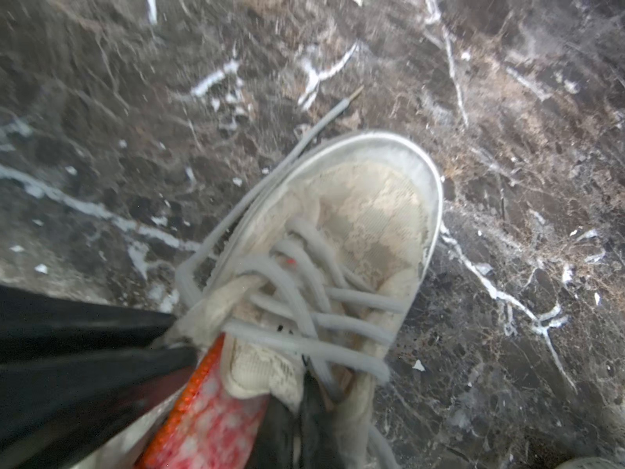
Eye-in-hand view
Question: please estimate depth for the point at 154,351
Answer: 6cm

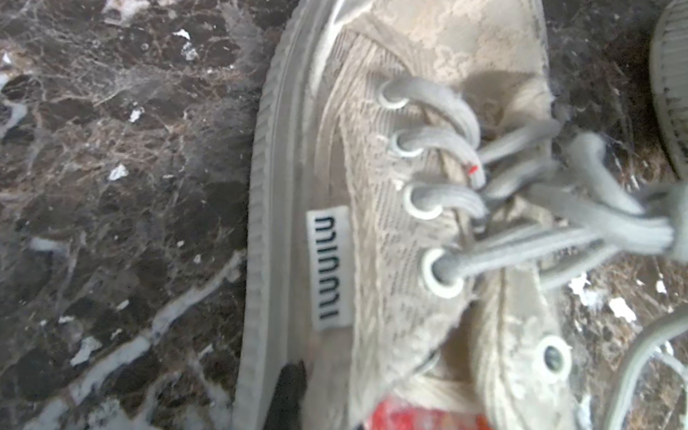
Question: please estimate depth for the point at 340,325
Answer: 8cm

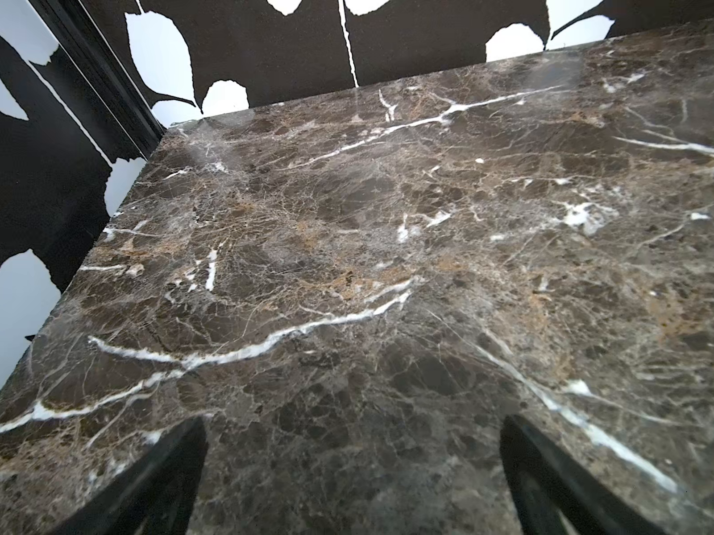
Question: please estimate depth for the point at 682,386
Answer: 14cm

